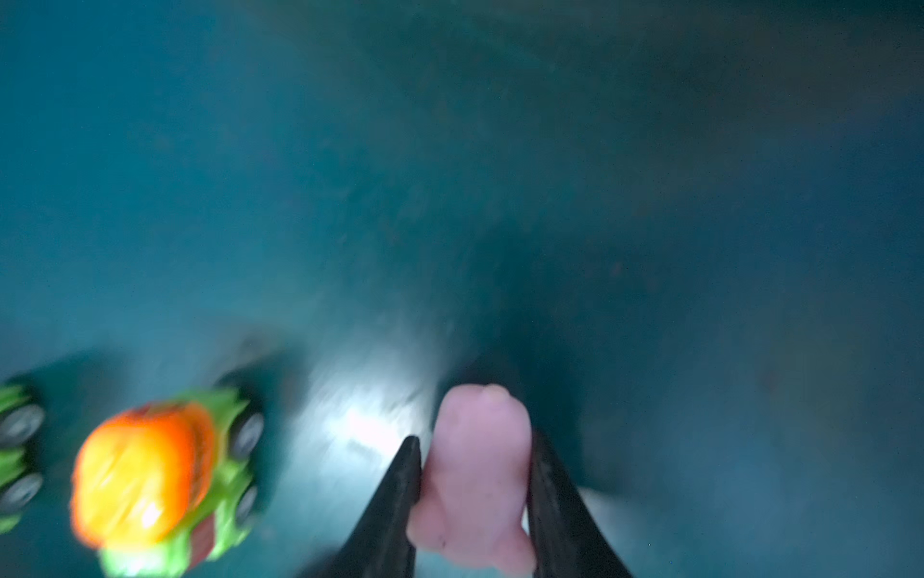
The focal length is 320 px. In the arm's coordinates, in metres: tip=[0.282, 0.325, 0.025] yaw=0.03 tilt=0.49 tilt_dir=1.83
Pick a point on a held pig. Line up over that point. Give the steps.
Held pig: pixel (475, 480)
Spot straight below the gripper: (461, 450)
Gap right in the picture ≈ 0.006 m
Gap up in the picture ≈ 0.003 m
Picture right, in the arm's axes = (cos(yaw), sin(yaw)) = (cos(0.03), sin(0.03)) = (1.000, 0.030)
Picture up, in the arm's axes = (-sin(yaw), cos(yaw)) = (-0.030, 1.000)
Move = gap right · picture right + gap up · picture up = 0.006 · (1.000, 0.030) + 0.003 · (-0.030, 1.000) = (0.006, 0.003) m
New position = tip + move = (0.282, 0.325) + (0.006, 0.003) = (0.288, 0.328) m
Distance to move = √(0.006² + 0.003²) = 0.007 m
Lined up before moving (within 0.02 m)? 0.007 < 0.02, so yes
